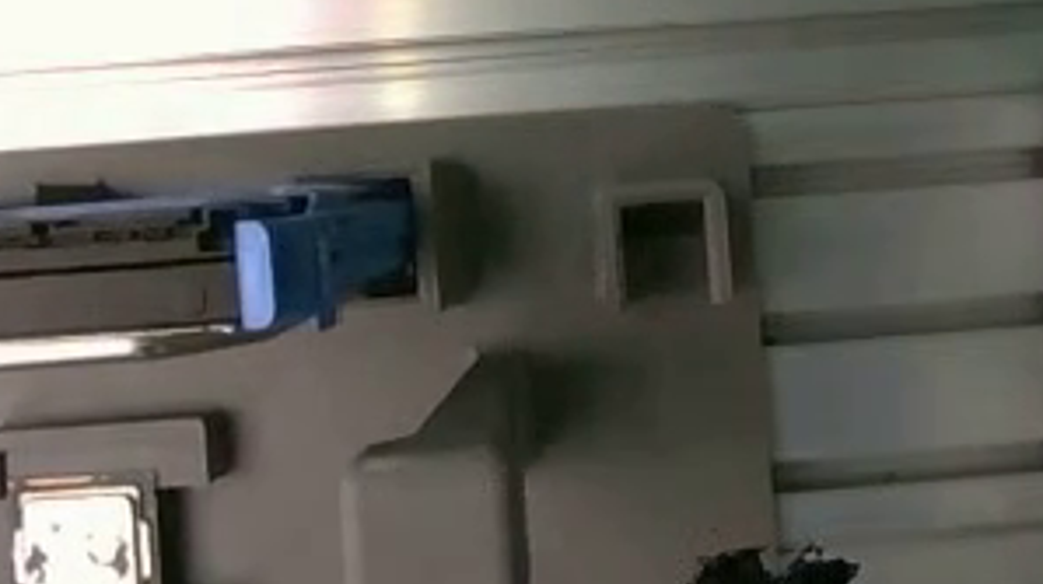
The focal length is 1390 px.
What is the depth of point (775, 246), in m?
0.373
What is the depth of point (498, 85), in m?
0.373
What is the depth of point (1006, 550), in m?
0.373
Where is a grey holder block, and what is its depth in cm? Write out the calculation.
Position in the image: (439, 494)
Edge pixels: (344, 493), (523, 493)
Size in pixels = 523 - 344 = 179 px
Actual size ~ 2.9 cm
Distance = focal length * actual size / size in pixels = 1390 * 2.9 / 179 = 22.5 cm
